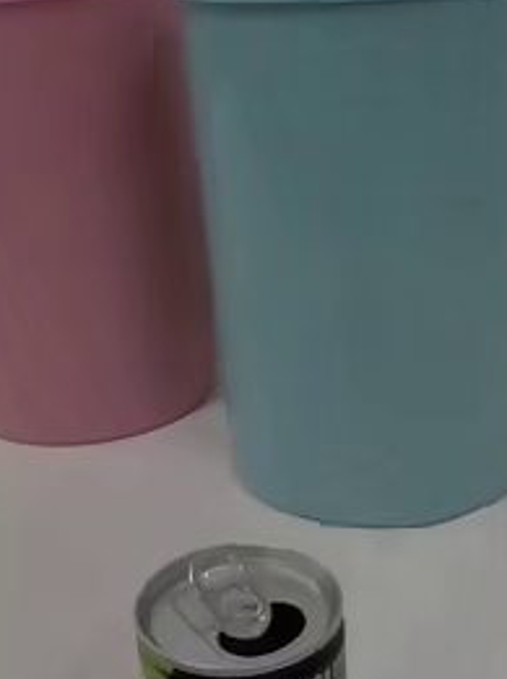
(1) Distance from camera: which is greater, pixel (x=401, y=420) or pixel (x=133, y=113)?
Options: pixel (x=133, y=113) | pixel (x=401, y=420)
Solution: pixel (x=133, y=113)
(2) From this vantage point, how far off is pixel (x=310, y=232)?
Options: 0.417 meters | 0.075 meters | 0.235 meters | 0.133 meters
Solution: 0.417 meters
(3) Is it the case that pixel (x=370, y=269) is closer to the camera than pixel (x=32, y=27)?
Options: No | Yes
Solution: Yes
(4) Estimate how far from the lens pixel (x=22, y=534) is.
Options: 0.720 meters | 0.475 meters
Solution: 0.475 meters
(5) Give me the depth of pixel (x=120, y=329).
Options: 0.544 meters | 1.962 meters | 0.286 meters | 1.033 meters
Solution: 0.544 meters
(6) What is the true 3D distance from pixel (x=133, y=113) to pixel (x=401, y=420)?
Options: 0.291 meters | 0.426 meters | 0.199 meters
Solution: 0.199 meters
